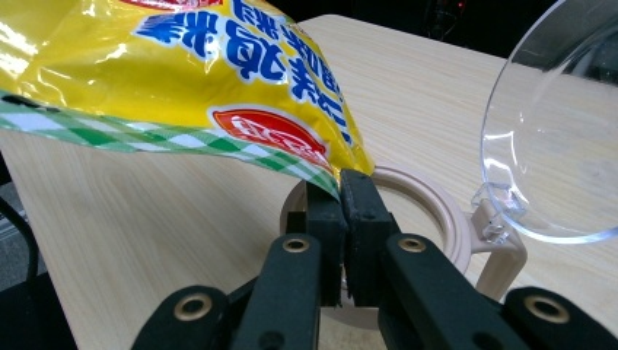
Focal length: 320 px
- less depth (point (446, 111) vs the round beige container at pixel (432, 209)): the round beige container at pixel (432, 209)
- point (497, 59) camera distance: 0.486 m
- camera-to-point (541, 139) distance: 0.123 m
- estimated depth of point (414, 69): 0.462 m
